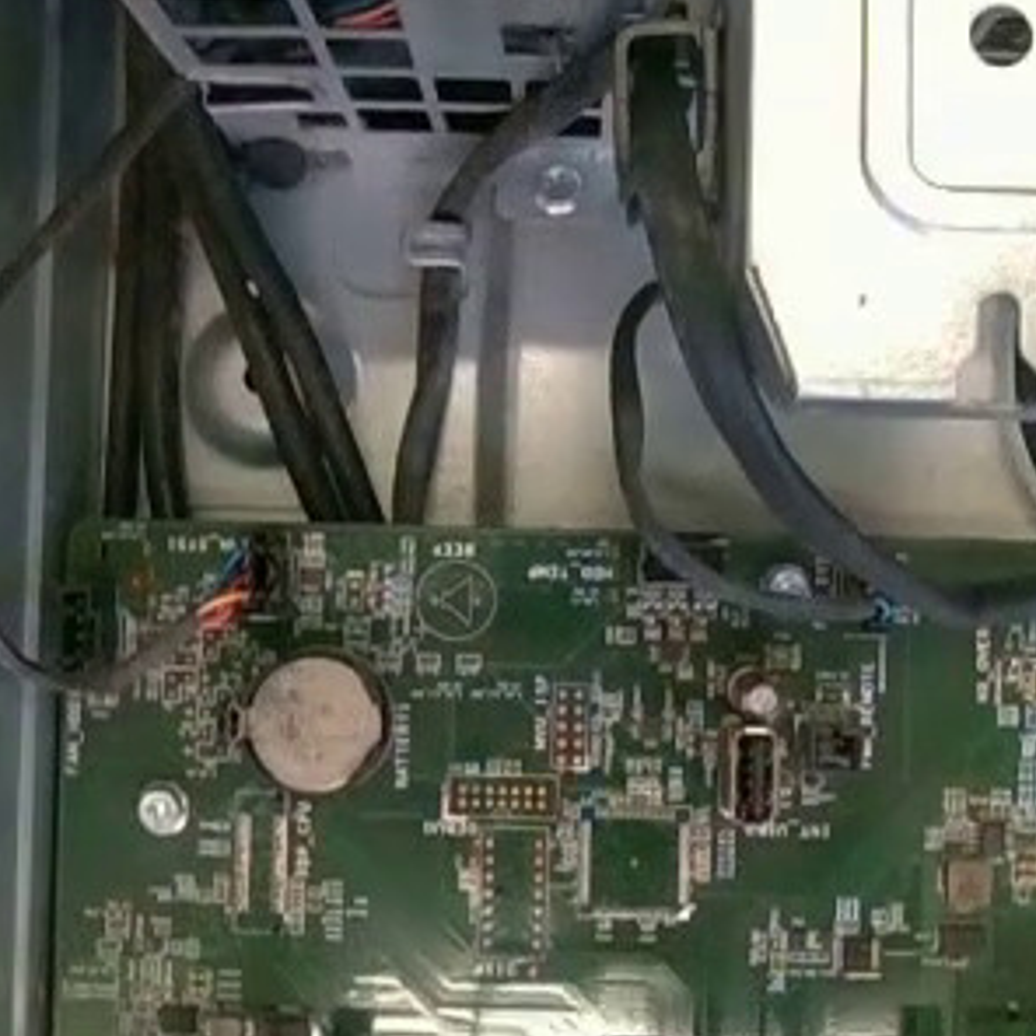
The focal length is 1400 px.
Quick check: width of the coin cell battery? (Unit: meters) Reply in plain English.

0.022 meters, roughly.

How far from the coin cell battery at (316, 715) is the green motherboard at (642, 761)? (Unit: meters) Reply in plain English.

Close to 0.049 meters.

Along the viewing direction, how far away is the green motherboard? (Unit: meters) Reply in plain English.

0.213 meters.

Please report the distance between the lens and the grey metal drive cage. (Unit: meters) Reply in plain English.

0.134 meters, roughly.

